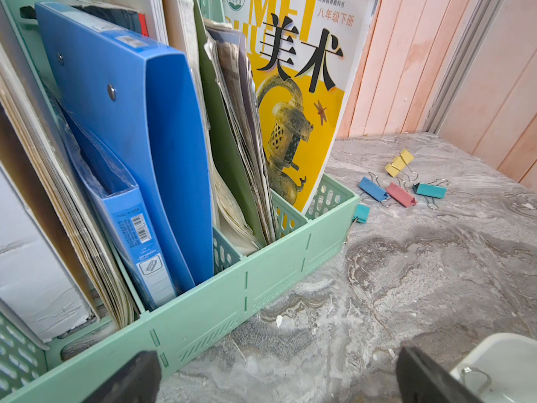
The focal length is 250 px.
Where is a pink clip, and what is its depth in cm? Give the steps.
Location: (398, 194)
Opposite edges: (388, 186), (414, 205)
Size in pixels = sqrt((414 - 388)^2 + (205 - 186)^2) = 32 px
True size ≈ 5.4 cm
Distance from the camera = focal length * true size / size in pixels = 250 * 5.4 / 32 = 42.2 cm
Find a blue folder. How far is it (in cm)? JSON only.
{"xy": [125, 82], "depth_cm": 12.1}
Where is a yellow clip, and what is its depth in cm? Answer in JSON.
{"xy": [403, 159], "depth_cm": 49.5}
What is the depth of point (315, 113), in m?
0.278
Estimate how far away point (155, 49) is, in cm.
11.1
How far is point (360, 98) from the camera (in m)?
0.631
